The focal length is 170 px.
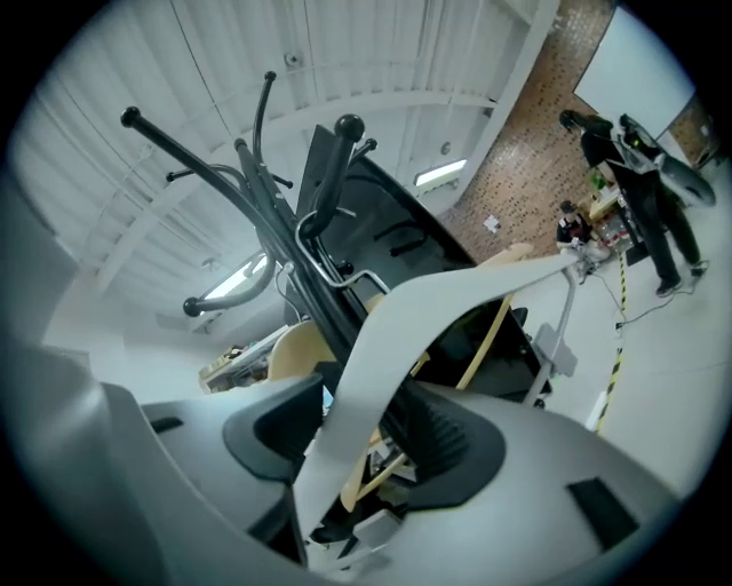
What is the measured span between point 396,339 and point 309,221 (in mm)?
117

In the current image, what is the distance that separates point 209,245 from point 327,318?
2249 mm

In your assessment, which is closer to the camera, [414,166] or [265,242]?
[265,242]

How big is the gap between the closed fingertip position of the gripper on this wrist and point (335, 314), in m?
0.051

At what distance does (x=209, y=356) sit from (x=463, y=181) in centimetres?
607.5

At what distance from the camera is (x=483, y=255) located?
3606 millimetres

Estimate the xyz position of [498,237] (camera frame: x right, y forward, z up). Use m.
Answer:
(2.792, 3.021, 1.086)

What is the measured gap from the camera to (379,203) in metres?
0.296

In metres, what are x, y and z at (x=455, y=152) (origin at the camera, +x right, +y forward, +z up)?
(1.615, 2.386, 2.418)

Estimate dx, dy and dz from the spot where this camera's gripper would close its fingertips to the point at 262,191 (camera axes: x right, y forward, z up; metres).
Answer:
(-0.124, 0.080, 0.179)

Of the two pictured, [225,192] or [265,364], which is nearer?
[225,192]

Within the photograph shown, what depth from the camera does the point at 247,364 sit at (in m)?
2.255

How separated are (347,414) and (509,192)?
389.0 centimetres

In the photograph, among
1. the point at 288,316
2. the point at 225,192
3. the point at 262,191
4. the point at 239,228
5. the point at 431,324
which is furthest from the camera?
the point at 239,228

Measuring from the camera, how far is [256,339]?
276.2 centimetres

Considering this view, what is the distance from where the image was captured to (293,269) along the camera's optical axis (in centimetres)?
15.3

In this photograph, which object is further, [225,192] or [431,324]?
[225,192]

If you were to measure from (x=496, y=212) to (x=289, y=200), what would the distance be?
11.948 ft

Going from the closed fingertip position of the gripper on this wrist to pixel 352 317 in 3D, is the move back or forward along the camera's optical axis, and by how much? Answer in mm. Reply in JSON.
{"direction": "forward", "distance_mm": 36}

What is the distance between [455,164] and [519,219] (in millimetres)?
1586

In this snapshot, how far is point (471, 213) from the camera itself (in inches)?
129.96

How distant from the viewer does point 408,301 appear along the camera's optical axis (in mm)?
86

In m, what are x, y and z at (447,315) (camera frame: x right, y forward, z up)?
(0.043, 0.083, -0.013)

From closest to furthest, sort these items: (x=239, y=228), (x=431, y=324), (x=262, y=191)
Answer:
1. (x=431, y=324)
2. (x=262, y=191)
3. (x=239, y=228)

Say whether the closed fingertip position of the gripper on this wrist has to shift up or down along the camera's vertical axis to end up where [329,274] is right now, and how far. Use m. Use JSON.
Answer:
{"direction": "up", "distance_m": 0.066}

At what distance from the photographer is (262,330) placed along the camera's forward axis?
9.140 ft

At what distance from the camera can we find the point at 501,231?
2886 millimetres
